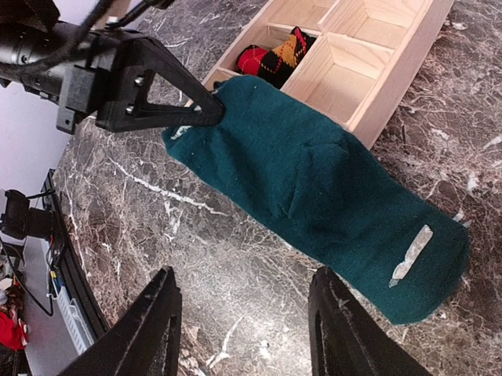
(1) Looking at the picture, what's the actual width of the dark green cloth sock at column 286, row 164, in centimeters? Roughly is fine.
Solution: approximately 8 cm
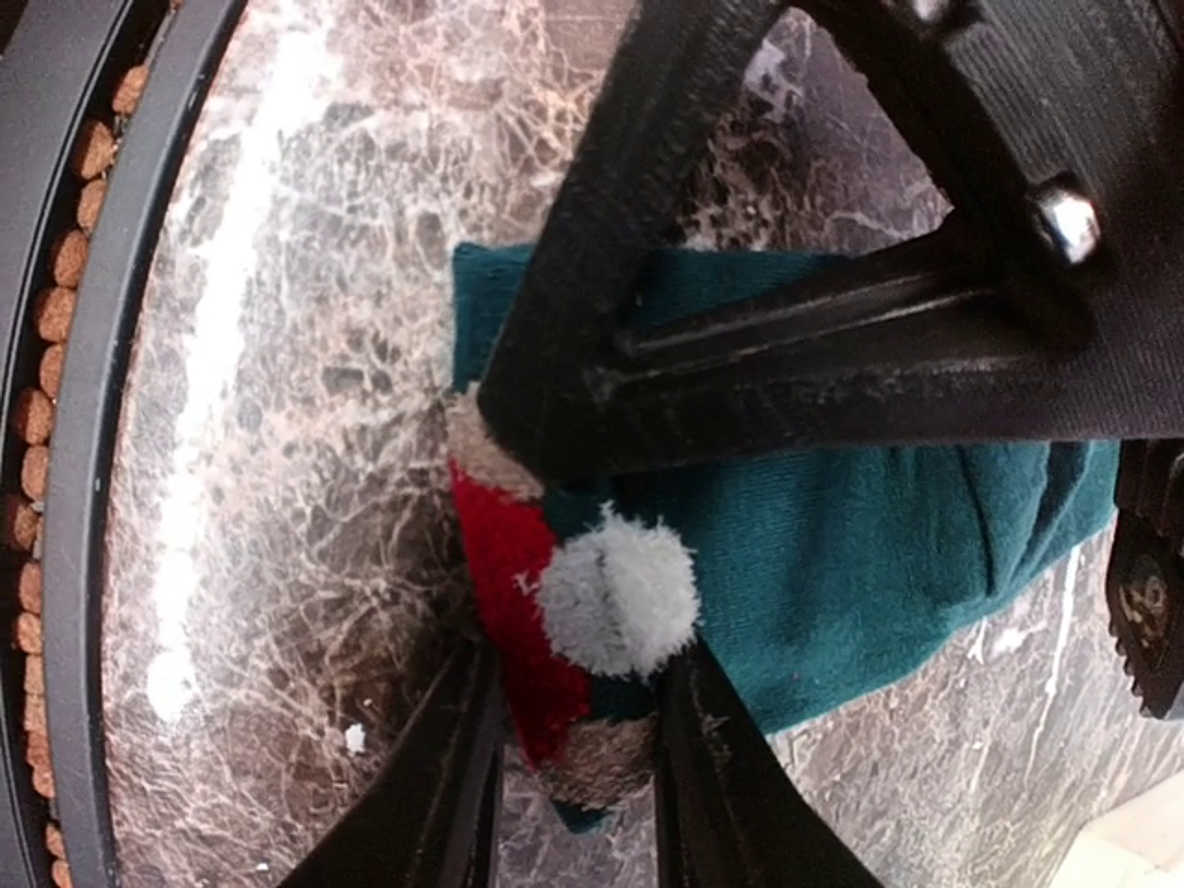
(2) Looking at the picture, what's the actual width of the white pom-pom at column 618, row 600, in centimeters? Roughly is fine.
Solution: approximately 2 cm
